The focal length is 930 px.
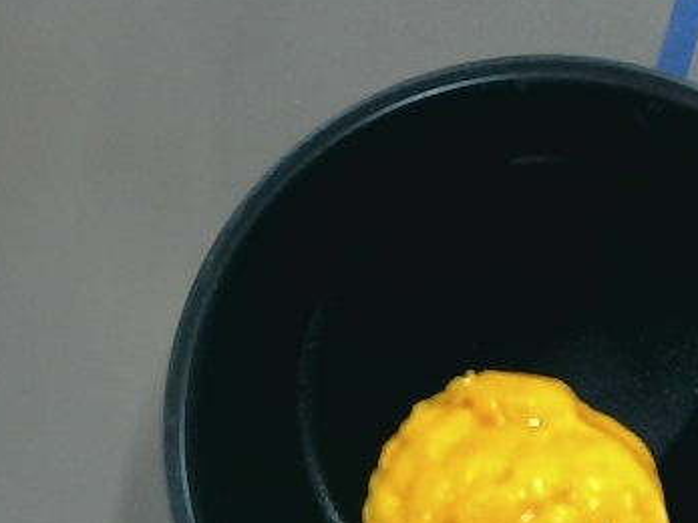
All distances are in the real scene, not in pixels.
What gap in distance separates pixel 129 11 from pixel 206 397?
0.151 m

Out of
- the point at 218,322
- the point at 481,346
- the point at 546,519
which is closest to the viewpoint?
the point at 546,519

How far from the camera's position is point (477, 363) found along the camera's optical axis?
11.37 inches

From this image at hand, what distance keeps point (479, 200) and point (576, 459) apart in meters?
0.123

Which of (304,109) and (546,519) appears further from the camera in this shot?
(304,109)

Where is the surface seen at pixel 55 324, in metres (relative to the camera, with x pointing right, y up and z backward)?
(-0.098, -0.021, -0.320)

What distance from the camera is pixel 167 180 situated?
1.029 feet

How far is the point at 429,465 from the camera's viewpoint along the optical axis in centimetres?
18.8

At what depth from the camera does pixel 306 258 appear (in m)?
0.271

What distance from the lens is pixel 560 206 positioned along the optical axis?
0.284 metres

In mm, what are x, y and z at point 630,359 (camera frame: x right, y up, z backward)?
(87, -30, -280)

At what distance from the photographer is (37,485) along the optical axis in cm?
32.1

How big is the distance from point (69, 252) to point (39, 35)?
0.074m

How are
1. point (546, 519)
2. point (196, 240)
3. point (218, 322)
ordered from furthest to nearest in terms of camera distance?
point (196, 240)
point (218, 322)
point (546, 519)

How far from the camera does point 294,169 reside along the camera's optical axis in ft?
0.701

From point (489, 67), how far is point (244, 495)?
0.427ft

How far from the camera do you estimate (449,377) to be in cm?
29.0

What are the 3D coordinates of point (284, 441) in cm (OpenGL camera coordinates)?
(-2.0, -5.6, -28.8)

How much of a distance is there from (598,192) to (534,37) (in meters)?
0.053

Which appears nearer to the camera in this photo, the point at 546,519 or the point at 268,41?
the point at 546,519

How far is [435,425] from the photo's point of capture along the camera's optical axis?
7.60 inches

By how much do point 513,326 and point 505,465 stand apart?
109 mm

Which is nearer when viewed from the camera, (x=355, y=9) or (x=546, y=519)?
(x=546, y=519)
